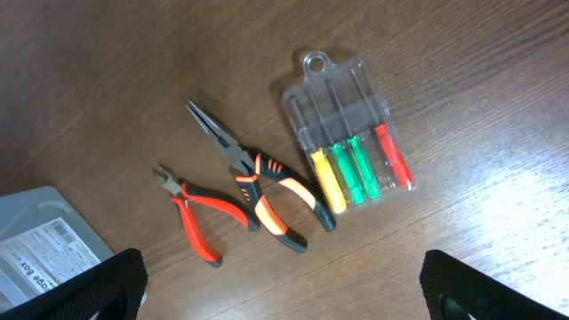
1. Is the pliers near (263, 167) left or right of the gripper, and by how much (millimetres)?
17 millimetres left
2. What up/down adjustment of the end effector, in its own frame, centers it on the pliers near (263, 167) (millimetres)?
38 millimetres down
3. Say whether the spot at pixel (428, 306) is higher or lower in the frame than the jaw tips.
lower
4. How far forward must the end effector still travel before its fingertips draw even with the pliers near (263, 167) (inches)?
5.9 inches
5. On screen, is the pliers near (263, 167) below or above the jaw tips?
above
